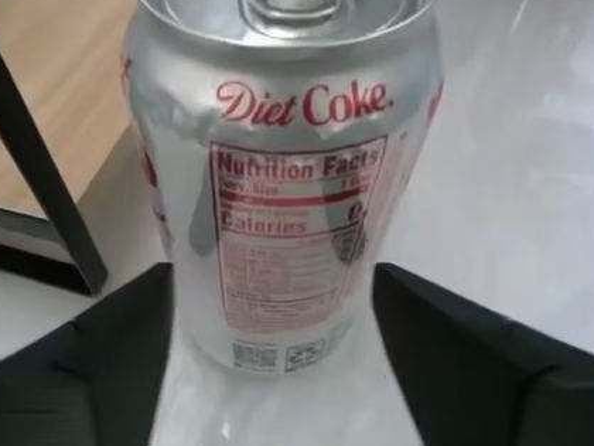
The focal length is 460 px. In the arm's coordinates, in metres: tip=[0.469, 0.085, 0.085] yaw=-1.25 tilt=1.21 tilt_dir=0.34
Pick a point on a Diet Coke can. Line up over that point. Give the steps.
Diet Coke can: pixel (286, 157)
Spot straight below the gripper: (274, 285)
Error right in the picture ≈ 0.001 m
Error up in the picture ≈ -0.003 m
Picture right, in the arm's axes = (cos(yaw), sin(yaw)) = (cos(-1.25), sin(-1.25)) = (0.315, -0.949)
Picture up, in the arm's axes = (-sin(yaw), cos(yaw)) = (0.949, 0.315)
Move = error right · picture right + error up · picture up = 0.001 · (0.315, -0.949) + (-0.003) · (0.949, 0.315) = (-0.003, -0.002) m
Goal = tip + move = (0.469, 0.085) + (-0.003, -0.002) = (0.466, 0.083) m
Length of the move = √((-0.003)² + (-0.002)²) = 0.004 m
Lined up already (within 0.02 m)? 0.004 < 0.02, so yes
